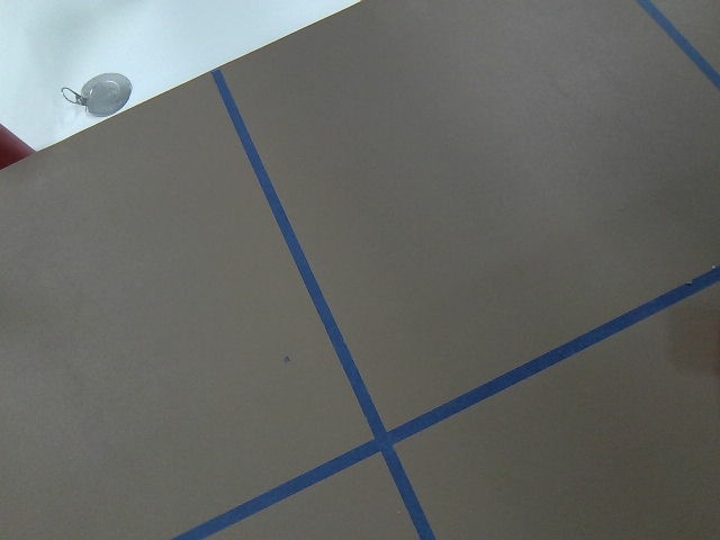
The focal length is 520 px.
**Question:** How far apart are pixel (380, 159) and pixel (87, 479) in real space, point to point, in inches? Just the number.
**Answer:** 14.5

**Question:** depth of pixel (279, 167)
[inches] Just the number.
**Answer:** 19.4

**Question:** How far is pixel (431, 118) from where the picture was taken, in inches? Just the number.
**Answer:** 19.3

**Question:** How far from the camera would you say pixel (97, 403) is, in inches? Just the number.
**Answer:** 17.3

